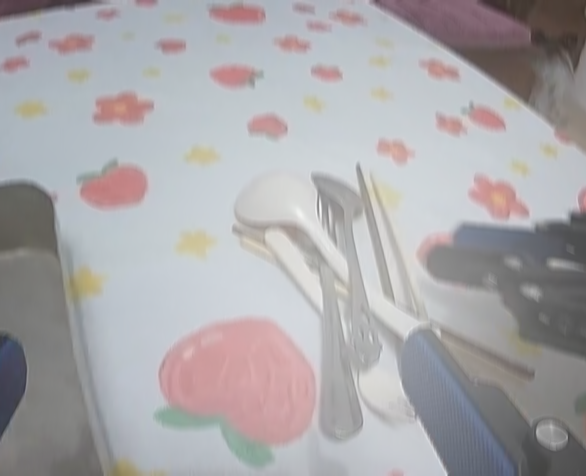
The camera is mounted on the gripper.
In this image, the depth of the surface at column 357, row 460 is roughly 21.6 cm.
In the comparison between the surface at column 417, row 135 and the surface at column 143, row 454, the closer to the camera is the surface at column 143, row 454.
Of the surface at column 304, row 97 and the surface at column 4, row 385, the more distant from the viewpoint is the surface at column 304, row 97.
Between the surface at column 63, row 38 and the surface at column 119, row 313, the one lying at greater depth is the surface at column 63, row 38.
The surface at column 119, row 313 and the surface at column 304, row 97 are 28.5 cm apart.
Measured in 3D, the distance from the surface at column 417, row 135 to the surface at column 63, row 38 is 41.6 cm.
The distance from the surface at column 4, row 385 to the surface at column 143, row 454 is 12.7 cm.
